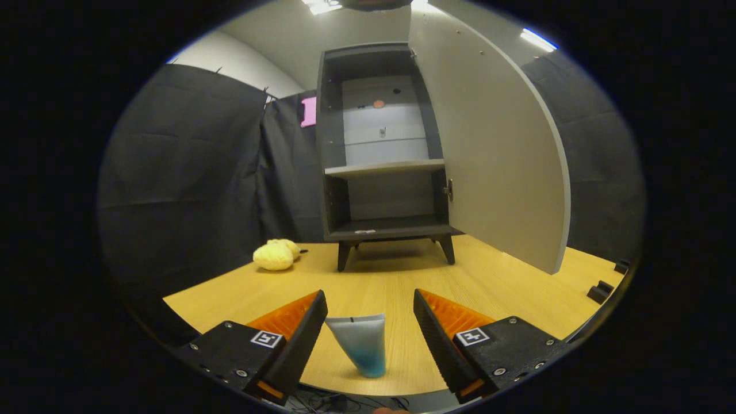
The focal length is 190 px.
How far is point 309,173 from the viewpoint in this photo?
1052mm

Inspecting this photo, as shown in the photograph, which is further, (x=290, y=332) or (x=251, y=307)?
(x=251, y=307)

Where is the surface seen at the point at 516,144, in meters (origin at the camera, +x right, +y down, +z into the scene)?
(0.171, -0.097, 0.162)

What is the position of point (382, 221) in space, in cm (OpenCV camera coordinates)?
(3.0, 2.6, 65.0)

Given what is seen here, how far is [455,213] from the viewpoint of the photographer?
419 millimetres

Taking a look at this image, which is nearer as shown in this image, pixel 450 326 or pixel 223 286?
pixel 450 326

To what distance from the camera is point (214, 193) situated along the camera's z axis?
721 millimetres

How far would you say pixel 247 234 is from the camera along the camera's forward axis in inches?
34.79

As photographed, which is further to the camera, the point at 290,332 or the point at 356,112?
the point at 356,112

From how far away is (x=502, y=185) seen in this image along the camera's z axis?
215 mm

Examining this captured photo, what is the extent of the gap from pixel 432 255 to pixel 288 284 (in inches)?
17.80

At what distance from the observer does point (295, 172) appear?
1.046 m

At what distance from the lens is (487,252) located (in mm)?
510

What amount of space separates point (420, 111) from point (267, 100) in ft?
4.263

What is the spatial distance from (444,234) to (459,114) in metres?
0.339

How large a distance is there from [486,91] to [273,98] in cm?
167.8

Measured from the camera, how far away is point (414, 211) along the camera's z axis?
0.709 meters
